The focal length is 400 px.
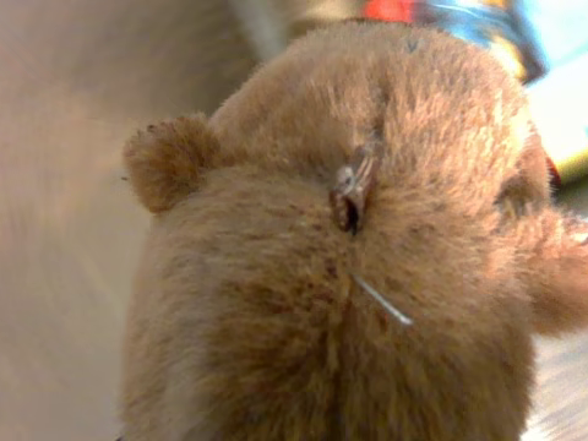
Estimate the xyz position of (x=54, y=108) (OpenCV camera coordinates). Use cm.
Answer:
(-16.3, -7.7, 27.6)

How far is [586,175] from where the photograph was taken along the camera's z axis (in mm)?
219

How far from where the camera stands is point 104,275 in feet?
0.924

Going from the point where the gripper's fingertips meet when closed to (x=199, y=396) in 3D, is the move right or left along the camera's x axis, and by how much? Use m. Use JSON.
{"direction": "left", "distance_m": 0.016}

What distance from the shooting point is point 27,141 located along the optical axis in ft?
0.911

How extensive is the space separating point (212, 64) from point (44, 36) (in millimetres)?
115

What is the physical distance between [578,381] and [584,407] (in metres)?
0.020

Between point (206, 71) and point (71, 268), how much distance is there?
166 millimetres

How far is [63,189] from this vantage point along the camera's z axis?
0.279 metres

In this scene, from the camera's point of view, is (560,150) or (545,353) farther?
(545,353)

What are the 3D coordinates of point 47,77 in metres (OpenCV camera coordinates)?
(-0.168, -0.097, 0.275)

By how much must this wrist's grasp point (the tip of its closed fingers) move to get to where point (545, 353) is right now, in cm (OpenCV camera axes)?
(18.0, 6.3, 18.5)

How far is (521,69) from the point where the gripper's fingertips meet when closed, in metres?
0.206

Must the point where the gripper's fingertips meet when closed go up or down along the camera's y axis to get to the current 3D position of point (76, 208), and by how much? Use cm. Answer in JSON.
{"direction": "up", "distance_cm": 4.2}

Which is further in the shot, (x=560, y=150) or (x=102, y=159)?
(x=102, y=159)

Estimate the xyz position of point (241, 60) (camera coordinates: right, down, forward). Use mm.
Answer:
(-35, -109, 273)

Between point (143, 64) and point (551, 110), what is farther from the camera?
point (143, 64)

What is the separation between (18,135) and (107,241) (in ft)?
0.308

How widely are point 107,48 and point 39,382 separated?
9.39 inches

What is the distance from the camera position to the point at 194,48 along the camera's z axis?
0.273 meters

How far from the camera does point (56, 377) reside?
286 mm

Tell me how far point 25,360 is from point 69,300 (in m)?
0.054

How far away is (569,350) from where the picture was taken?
0.279 meters

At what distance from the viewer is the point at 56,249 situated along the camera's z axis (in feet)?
0.922

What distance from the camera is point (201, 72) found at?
27.3 cm
